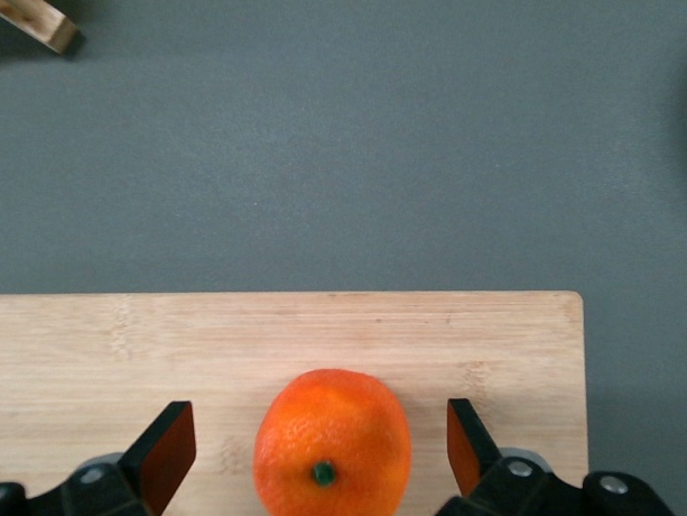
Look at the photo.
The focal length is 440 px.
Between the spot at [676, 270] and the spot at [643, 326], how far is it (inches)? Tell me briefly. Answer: Around 1.4 inches.
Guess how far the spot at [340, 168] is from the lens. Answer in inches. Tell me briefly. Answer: Roughly 9.5 inches.
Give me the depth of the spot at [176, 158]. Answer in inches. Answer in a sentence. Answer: That's 9.7 inches.
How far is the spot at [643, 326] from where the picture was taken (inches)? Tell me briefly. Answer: Looks like 9.1 inches.
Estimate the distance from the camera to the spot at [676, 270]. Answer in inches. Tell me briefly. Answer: 9.1 inches, roughly.
